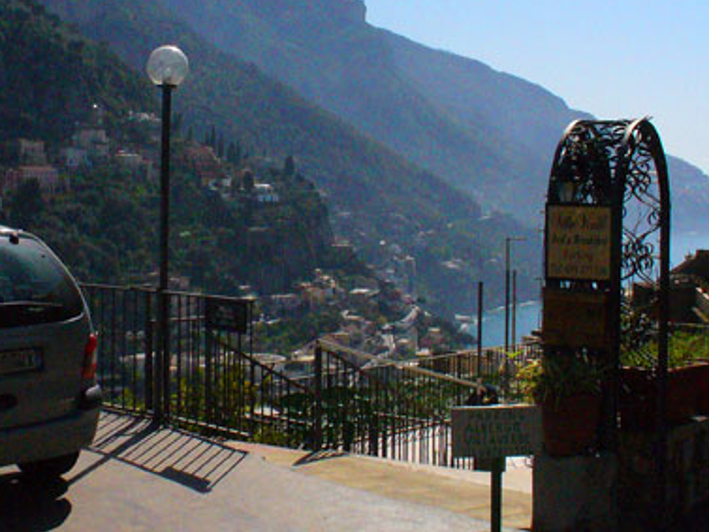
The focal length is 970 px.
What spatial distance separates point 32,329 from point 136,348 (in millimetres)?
3092

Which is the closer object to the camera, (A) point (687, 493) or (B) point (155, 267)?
(A) point (687, 493)

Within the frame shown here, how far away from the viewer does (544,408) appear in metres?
5.44

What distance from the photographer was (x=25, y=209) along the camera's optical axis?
66519mm

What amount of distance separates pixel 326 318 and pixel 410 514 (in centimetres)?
6951

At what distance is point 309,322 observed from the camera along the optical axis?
72.5 metres

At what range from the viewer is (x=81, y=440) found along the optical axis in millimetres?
5742

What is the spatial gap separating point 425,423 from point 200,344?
6.80 metres

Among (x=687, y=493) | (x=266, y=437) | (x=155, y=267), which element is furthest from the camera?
(x=155, y=267)

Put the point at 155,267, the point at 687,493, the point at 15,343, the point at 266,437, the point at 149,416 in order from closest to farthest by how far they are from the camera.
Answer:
the point at 15,343, the point at 687,493, the point at 149,416, the point at 266,437, the point at 155,267

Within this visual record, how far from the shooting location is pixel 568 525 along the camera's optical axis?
5.45 metres

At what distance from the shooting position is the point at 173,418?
323 inches

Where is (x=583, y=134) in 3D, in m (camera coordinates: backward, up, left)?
(-5.76, 0.78, -1.37)

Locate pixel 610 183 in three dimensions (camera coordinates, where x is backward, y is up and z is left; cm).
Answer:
(-559, 48, -148)

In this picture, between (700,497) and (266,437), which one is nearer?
(700,497)

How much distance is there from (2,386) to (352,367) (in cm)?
525

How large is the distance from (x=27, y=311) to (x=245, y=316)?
2516mm

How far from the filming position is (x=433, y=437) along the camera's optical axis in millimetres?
14088

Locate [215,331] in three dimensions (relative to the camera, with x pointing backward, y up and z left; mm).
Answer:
(-8181, -549, 1165)

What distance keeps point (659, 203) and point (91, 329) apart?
358 centimetres

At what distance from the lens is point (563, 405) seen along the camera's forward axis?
540 cm

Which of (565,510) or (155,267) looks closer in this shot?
(565,510)

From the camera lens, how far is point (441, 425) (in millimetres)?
15215
